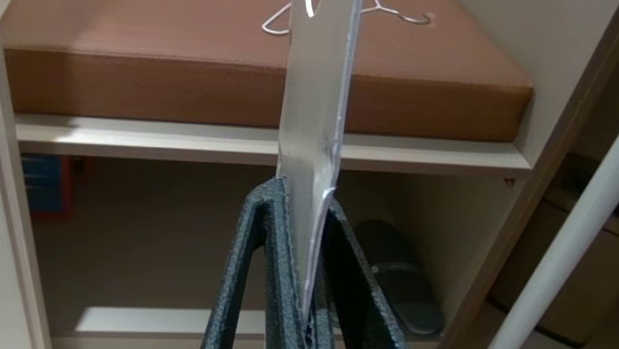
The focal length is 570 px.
The distance from the camera to the spot at pixel (536, 175) comes out to 80.7 centimeters.
The Euclidean distance from the spot at pixel (171, 271) to the spot at pixel (202, 85) measures 42.2 centimeters.
Straight-line distance, the spot at pixel (536, 175) to the spot at pixel (245, 79): 40.7 centimeters.
Measured from the camera, the spot at pixel (367, 56) is 76.9 centimeters away.
Between the spot at pixel (245, 79) and the spot at pixel (171, 271), the one that comes first in depth is the spot at pixel (245, 79).
Along the camera's viewing axis, the spot at pixel (482, 292) is 93.5 centimeters out.
Looking at the spot at pixel (202, 85) and the spot at pixel (184, 237), what sits nearer the lens is the spot at pixel (202, 85).
